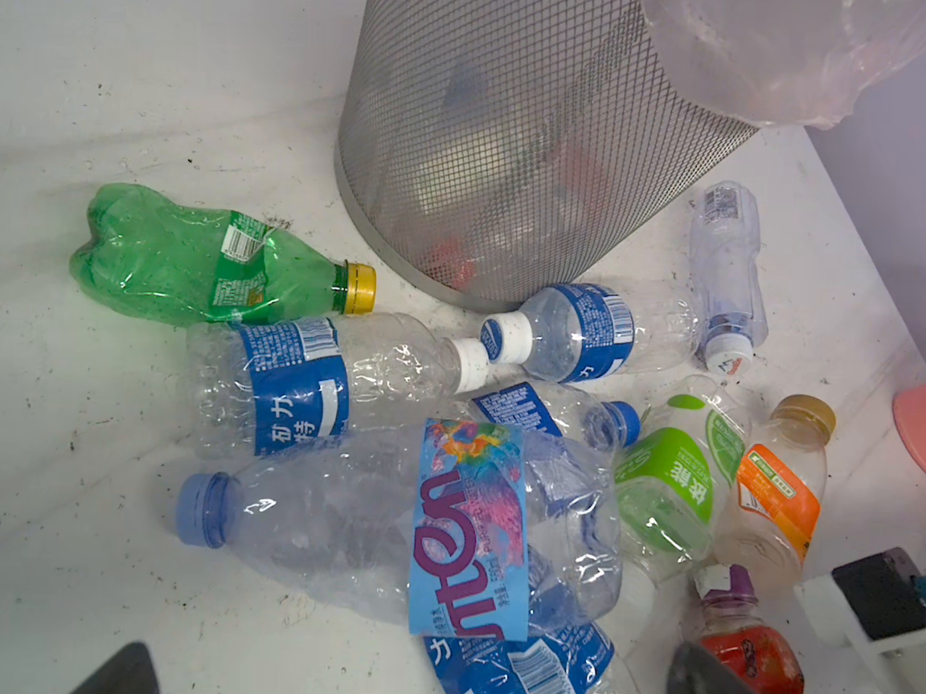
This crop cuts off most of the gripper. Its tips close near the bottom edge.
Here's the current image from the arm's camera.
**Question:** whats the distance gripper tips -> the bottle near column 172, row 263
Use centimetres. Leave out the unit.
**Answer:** 24.9

